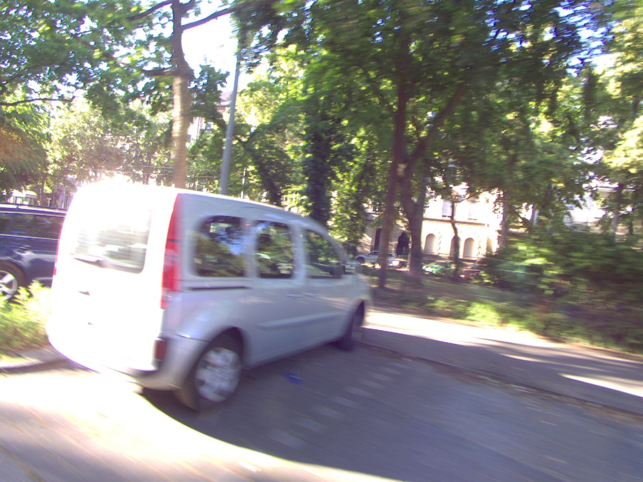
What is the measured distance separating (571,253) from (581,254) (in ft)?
0.66

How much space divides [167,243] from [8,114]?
30671 millimetres

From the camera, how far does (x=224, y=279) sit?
3.24 metres

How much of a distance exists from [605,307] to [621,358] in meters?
1.58

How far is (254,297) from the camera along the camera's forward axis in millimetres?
3555

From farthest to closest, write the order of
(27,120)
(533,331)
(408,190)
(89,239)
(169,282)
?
(27,120) → (408,190) → (533,331) → (89,239) → (169,282)

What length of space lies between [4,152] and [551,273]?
31467 mm

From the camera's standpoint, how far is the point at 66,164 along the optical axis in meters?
45.0

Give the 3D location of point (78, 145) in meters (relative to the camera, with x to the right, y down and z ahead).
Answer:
(-22.55, -8.50, 36.38)

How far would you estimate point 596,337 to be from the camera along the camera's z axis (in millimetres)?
7586

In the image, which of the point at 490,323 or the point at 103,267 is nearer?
the point at 103,267

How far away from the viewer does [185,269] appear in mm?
2912

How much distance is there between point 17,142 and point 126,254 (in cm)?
3269

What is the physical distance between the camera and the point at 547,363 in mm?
5857

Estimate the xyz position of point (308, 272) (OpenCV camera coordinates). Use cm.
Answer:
(-14, 33, 432)

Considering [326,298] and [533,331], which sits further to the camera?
[533,331]

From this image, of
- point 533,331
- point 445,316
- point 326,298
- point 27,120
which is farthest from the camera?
point 27,120

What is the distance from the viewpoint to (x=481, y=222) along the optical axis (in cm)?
4079

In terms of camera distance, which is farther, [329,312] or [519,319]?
[519,319]

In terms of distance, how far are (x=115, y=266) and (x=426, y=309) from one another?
7421 millimetres

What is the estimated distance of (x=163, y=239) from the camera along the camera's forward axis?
2868mm

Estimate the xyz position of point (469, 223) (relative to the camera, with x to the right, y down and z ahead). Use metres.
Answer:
(15.13, -1.68, 41.15)

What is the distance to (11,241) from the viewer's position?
19.1 ft
